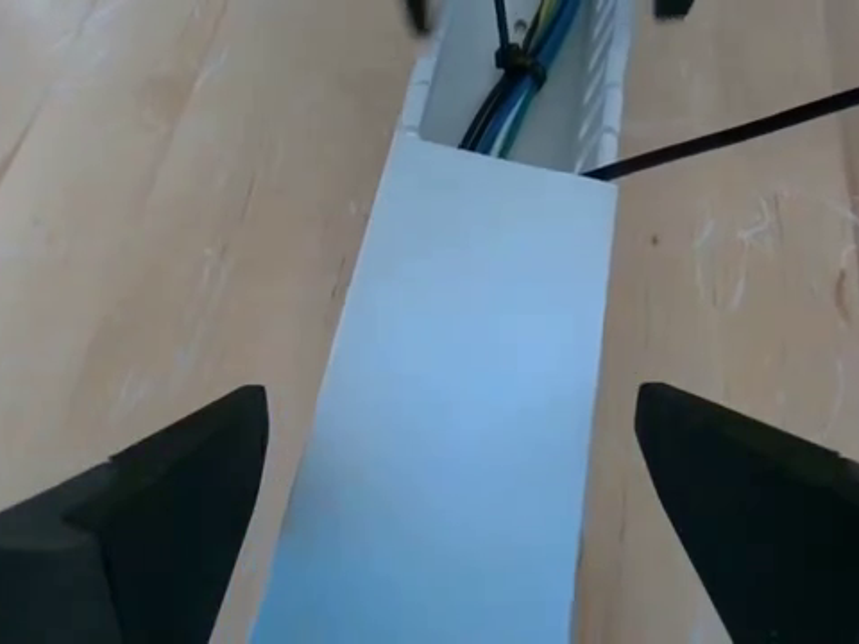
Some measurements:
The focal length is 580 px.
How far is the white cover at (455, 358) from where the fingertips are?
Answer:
1.3 centimeters
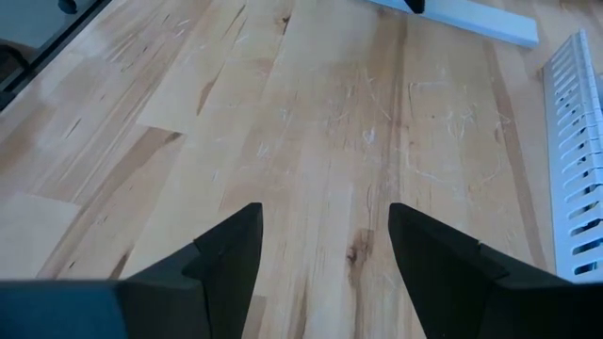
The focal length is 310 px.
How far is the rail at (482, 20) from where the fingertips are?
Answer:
38.3 centimeters
